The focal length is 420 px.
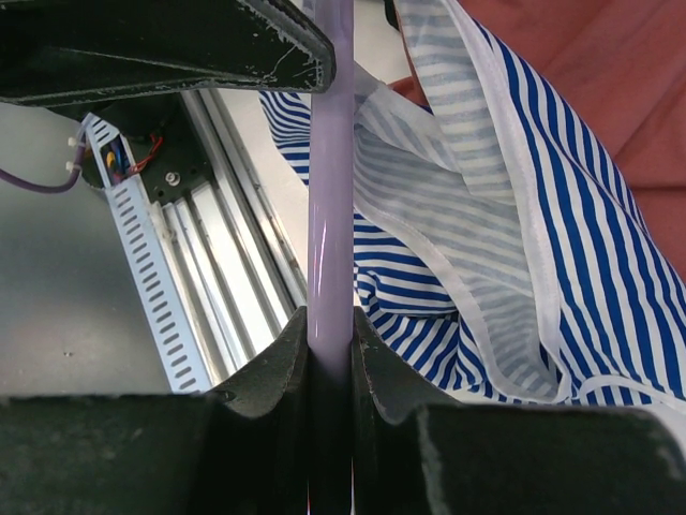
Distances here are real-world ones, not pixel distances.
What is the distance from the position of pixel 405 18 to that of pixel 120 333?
0.366 m

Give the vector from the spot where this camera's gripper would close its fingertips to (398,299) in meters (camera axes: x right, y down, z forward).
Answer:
(0.037, 0.003, 0.105)

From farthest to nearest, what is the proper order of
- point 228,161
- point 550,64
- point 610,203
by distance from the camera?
point 228,161 → point 550,64 → point 610,203

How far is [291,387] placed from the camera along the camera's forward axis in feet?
0.267

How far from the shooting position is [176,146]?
40.9 centimetres

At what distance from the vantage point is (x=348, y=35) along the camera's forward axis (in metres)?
0.119

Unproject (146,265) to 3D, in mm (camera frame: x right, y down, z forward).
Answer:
(-189, 4, 403)

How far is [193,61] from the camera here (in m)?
0.097

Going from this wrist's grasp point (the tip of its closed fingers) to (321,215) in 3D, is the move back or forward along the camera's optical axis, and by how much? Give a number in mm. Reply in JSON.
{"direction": "back", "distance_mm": 40}

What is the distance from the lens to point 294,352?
102 mm

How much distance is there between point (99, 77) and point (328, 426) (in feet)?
0.329

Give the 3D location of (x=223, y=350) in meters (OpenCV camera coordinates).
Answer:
(-0.104, 0.078, 0.365)

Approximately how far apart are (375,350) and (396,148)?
0.165 m

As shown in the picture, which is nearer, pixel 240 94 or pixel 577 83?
pixel 577 83

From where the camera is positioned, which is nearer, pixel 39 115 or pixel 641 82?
pixel 641 82

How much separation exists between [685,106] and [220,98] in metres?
0.377

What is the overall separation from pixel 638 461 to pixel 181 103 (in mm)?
458

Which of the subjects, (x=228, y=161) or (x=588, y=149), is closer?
(x=588, y=149)

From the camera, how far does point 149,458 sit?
3.1cm

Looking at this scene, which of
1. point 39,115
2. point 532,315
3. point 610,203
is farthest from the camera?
point 39,115

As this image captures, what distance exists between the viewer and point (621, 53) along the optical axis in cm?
25.6

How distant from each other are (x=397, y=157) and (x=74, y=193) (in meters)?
0.378

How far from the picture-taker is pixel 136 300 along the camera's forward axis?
40.0cm

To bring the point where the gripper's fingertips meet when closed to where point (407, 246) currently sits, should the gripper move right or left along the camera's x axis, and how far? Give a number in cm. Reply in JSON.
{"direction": "right", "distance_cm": 4.1}

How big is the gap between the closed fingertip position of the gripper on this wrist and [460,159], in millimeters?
114

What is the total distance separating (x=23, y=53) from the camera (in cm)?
9.7

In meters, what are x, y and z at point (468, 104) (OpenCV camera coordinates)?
(0.059, -0.074, 0.197)
